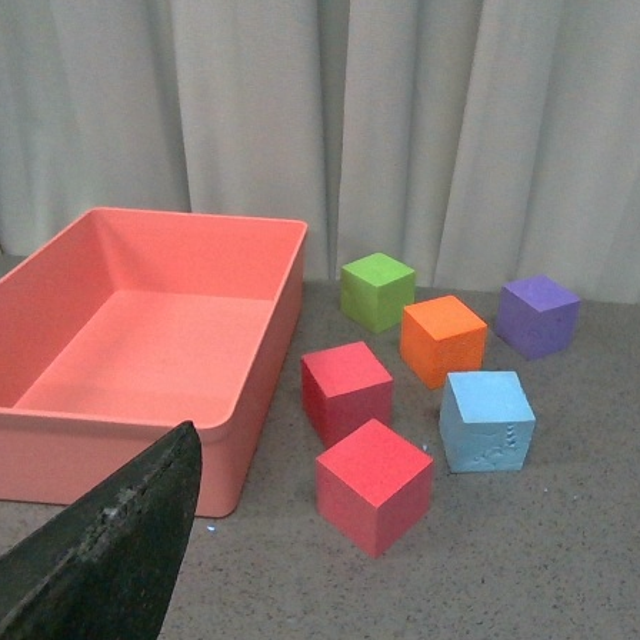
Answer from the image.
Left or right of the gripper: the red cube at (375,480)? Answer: left
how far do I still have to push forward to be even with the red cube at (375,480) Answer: ~20.0 centimetres
